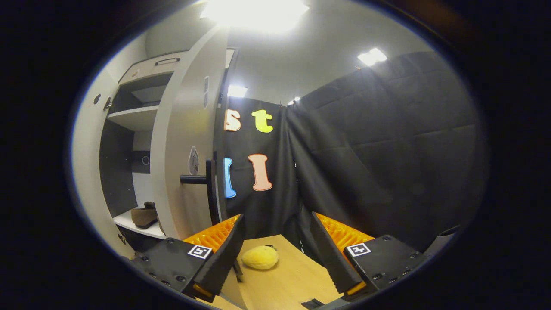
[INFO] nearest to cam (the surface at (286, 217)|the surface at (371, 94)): The surface at (371, 94).
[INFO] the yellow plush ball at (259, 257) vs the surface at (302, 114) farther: The surface at (302, 114).
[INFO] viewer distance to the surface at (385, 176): 54.0 centimetres.
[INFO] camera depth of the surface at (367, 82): 57.8 centimetres.
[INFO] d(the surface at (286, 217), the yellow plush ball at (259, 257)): 59.3 centimetres.
